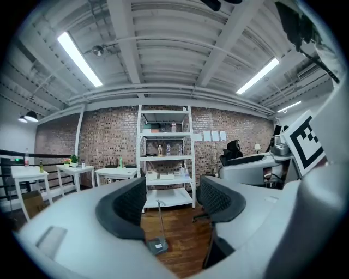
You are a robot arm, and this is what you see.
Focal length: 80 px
far object the surface at [159, 139] vs the surface at [179, 174]: the surface at [159, 139]
d_depth(the surface at [103, 111], the surface at [189, 178]): 0.45m
the surface at [219, 136] camera distance: 2.28m
